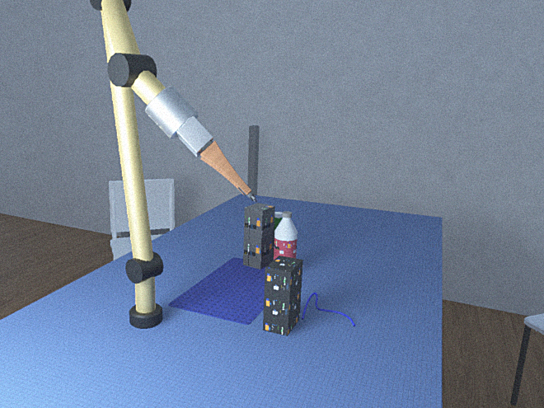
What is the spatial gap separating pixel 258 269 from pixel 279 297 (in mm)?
407

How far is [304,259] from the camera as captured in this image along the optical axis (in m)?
1.632

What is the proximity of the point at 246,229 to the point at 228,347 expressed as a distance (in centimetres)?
50.6

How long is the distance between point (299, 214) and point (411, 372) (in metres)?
1.222

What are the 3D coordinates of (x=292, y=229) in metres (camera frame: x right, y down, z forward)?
(0.061, 0.078, 1.447)

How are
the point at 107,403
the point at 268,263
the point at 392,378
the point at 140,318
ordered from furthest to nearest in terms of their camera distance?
the point at 268,263 > the point at 140,318 > the point at 392,378 > the point at 107,403

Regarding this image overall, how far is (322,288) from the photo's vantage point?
140.8 centimetres

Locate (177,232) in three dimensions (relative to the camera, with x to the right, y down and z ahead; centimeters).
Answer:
(-37.2, 11.1, 186.2)

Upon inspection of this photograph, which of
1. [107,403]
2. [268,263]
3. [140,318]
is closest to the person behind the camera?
[107,403]

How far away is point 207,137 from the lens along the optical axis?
857mm

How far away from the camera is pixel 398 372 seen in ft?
3.306

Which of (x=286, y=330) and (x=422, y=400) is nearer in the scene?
(x=422, y=400)

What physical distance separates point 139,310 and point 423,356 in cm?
66.7

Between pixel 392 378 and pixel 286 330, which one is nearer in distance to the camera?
pixel 392 378

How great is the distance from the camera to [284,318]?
112.2 centimetres

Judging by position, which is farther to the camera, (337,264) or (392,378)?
(337,264)

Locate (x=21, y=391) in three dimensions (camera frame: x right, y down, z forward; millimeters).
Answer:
(-477, 356, 891)

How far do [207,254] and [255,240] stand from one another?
0.731 ft

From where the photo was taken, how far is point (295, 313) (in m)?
1.170

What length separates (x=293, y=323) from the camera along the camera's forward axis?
1160mm

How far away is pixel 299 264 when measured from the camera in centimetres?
114.8

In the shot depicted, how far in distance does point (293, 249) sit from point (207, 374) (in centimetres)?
57.0

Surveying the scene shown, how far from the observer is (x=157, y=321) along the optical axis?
114.5cm
